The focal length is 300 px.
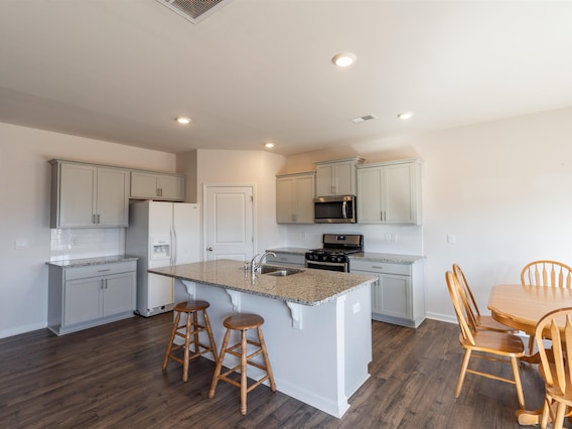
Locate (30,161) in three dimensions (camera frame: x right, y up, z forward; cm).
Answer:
(-331, 69, 388)

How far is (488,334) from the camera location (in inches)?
98.1

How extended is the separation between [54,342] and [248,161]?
11.7ft

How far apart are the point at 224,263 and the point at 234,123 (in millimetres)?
1710

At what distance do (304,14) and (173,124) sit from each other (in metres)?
2.47

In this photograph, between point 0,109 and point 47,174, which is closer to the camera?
point 0,109

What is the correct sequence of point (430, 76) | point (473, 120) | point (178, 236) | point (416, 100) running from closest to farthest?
point (430, 76) < point (416, 100) < point (473, 120) < point (178, 236)

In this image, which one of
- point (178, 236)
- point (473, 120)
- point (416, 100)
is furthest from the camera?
point (178, 236)

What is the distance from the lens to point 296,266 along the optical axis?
190 inches

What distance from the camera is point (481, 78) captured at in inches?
103

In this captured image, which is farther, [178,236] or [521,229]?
[178,236]

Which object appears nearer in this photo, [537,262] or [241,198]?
[537,262]

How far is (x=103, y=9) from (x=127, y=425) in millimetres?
2634

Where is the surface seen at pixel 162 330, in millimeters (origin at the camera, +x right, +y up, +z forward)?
(-1550, -1459, 3773)

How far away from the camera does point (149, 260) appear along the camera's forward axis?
14.0ft

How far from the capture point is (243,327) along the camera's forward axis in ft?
7.37

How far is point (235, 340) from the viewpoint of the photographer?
2.77 metres

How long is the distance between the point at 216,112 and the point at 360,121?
1.73 metres

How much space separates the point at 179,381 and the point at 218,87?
2.62 metres

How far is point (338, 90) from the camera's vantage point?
282cm

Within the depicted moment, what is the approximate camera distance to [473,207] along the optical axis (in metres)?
3.89

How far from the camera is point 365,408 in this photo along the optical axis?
7.29 feet

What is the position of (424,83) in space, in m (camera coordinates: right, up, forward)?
(1.23, 1.17, 2.70)
